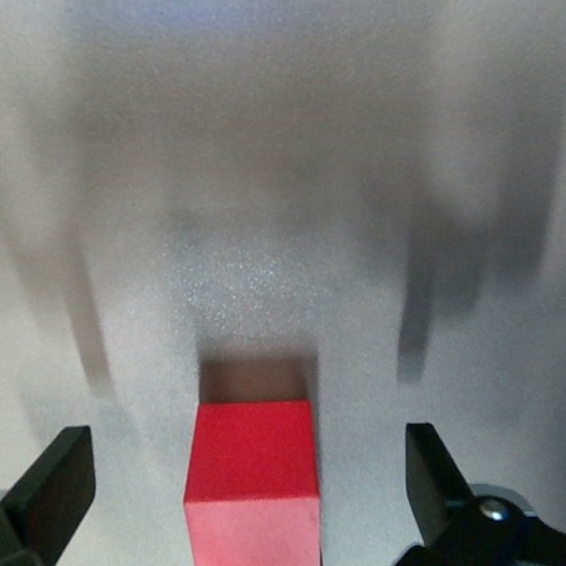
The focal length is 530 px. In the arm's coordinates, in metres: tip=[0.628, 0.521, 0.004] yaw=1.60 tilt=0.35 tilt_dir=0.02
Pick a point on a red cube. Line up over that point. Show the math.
Red cube: at (252, 501)
Going straight down, the gripper lands at: (249, 432)
Offset right in the picture ≈ 0.002 m
Offset up in the picture ≈ 0.011 m (measured in the arm's xy plane; from this camera angle, the point appears below the landing spot)
Picture right, in the arm's axes = (cos(yaw), sin(yaw)) = (cos(1.60), sin(1.60)) = (-0.029, 1.000)
Picture up, in the arm's axes = (-sin(yaw), cos(yaw)) = (-1.000, -0.029)
Move = offset right · picture right + offset up · picture up = 0.002 · (-0.029, 1.000) + 0.011 · (-1.000, -0.029) = (-0.011, 0.002) m
Target = tip + move = (0.628, 0.521) + (-0.011, 0.002) = (0.617, 0.523) m
Distance to move = √((-0.011)² + 0.002²) = 0.011 m
Already lined up (within 0.02 m)? 0.011 < 0.02, so yes
